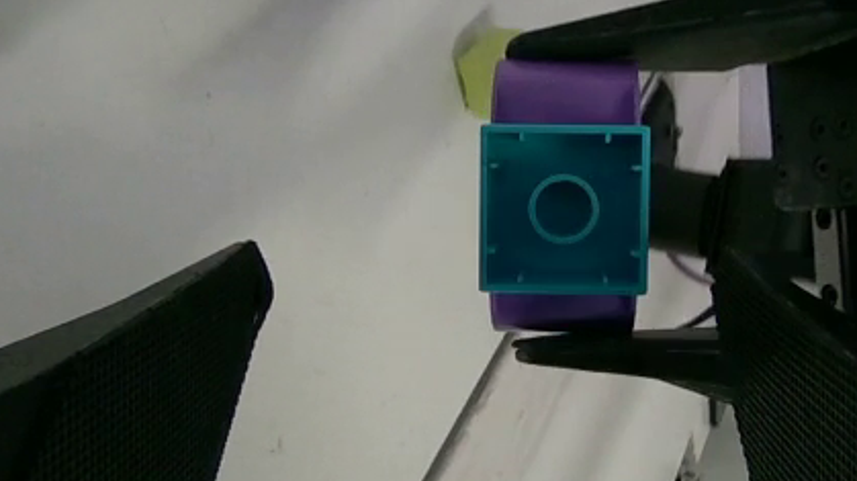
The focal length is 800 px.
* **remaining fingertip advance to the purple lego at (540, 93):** 0.03 metres
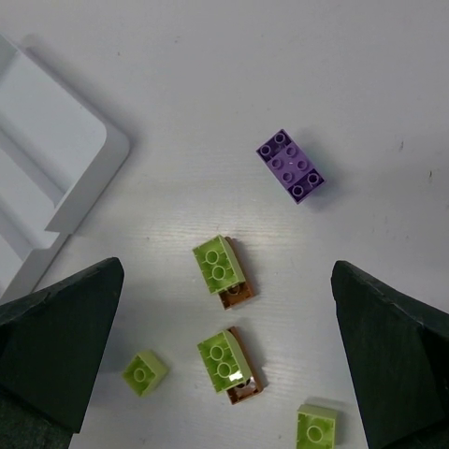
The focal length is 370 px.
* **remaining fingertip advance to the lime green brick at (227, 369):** 0.03 metres
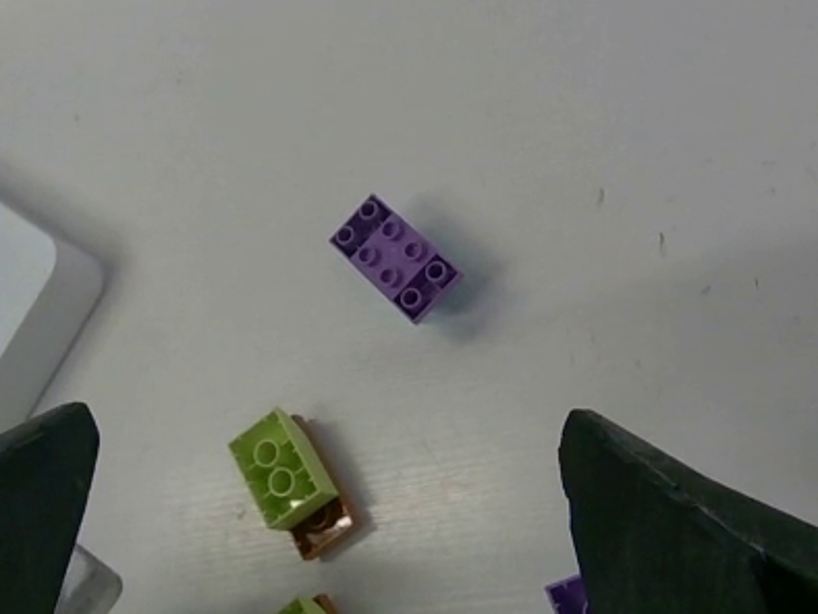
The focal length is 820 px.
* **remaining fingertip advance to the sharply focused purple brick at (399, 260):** 0.18 metres
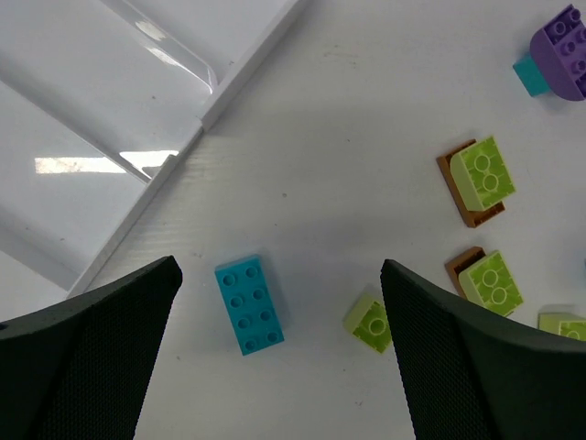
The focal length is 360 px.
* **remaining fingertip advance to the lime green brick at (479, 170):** 0.12 metres
